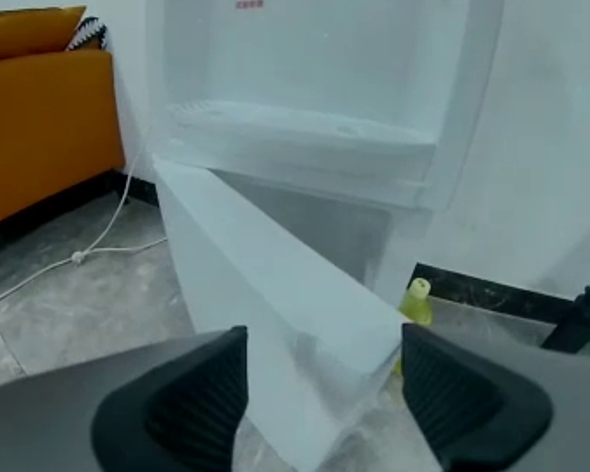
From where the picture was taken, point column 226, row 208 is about 15.0 centimetres away.
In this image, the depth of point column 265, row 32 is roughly 18.2 centimetres.
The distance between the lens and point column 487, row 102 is 35.6 centimetres.
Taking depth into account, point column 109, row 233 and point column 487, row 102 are 104.2 centimetres apart.
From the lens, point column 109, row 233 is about 76.2 centimetres away.
